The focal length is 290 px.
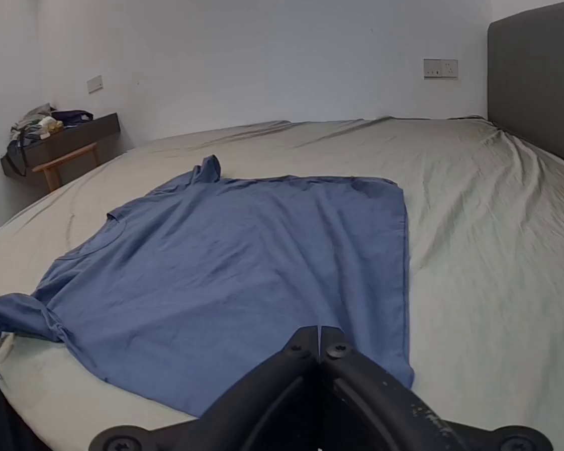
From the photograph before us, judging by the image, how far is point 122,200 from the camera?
780 millimetres

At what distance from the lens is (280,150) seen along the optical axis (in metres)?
0.98

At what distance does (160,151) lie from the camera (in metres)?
1.34

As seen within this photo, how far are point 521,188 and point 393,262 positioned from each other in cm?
40.7

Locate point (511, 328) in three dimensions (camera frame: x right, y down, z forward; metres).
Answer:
(0.243, 0.119, 0.228)

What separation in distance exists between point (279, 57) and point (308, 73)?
0.17 metres

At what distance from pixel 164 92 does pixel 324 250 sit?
162.0 cm

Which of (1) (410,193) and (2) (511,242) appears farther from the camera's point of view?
(1) (410,193)

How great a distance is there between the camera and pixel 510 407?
162 mm

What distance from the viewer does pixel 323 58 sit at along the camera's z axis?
1237 mm

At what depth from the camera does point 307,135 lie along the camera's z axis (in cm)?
111.8

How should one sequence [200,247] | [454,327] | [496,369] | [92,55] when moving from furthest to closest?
[92,55] > [200,247] > [454,327] > [496,369]

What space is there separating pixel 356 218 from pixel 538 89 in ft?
2.79

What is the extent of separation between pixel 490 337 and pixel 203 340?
12.39 inches

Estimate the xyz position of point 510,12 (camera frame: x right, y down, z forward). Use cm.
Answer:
(93.8, -90.6, 69.9)

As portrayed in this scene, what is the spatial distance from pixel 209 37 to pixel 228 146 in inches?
28.69

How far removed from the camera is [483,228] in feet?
1.28

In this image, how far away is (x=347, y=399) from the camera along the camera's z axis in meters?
0.07

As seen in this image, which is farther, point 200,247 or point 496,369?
point 200,247

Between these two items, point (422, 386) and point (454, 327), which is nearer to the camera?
point (422, 386)

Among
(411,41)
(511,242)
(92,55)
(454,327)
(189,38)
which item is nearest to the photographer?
(454,327)

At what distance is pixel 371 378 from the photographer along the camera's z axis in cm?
7.1

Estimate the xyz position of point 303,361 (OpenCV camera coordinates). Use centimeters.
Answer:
(0.6, 4.3, 8.4)
